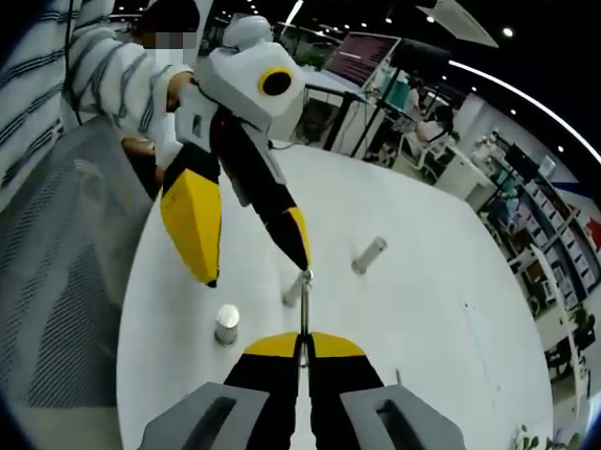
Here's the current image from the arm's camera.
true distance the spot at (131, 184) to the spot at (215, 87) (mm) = 220
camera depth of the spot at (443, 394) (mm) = 203
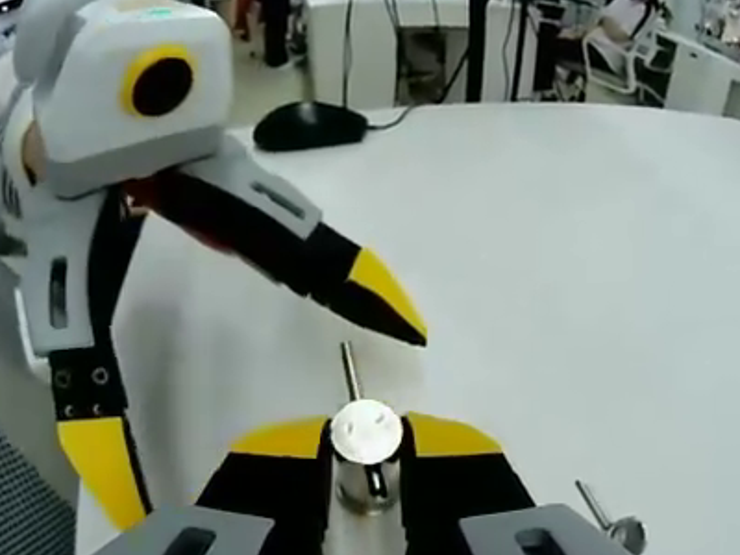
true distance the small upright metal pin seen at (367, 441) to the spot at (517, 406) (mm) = 97
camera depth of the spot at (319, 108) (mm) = 357
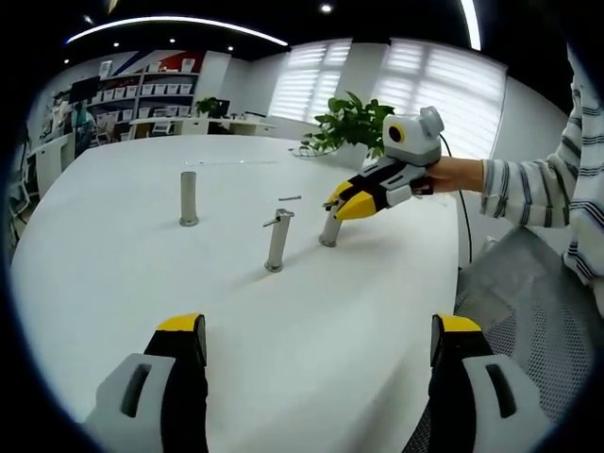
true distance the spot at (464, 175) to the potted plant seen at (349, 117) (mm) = 688
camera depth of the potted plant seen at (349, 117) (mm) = 764
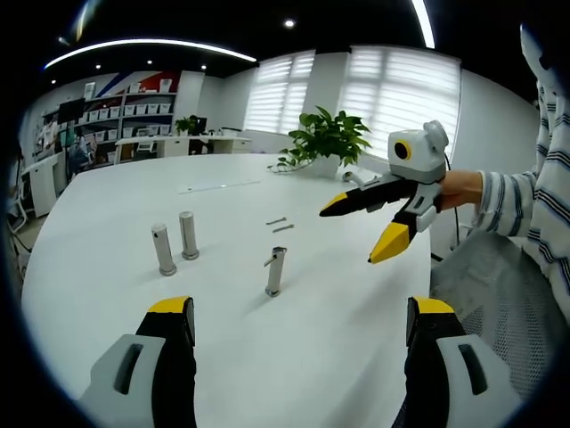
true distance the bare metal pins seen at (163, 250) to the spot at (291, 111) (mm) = 3473
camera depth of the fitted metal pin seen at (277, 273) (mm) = 197
